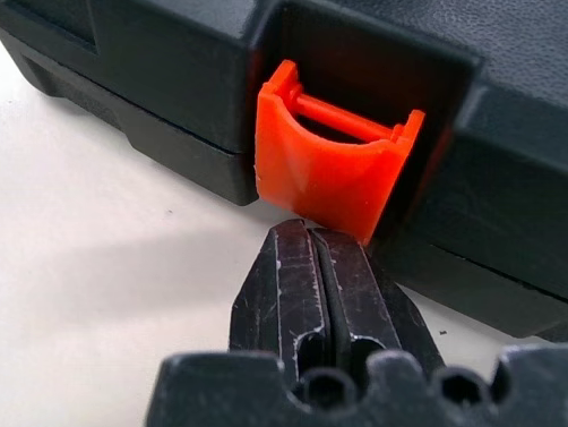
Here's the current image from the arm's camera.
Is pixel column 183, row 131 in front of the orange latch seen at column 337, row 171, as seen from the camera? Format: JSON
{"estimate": false}
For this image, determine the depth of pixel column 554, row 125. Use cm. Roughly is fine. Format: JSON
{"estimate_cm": 6}
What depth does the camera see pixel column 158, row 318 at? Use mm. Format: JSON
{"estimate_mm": 101}
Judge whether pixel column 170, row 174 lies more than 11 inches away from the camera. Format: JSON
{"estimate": false}
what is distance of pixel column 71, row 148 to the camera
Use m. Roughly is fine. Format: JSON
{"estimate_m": 0.13}
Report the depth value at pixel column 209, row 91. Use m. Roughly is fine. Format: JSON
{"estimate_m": 0.08}
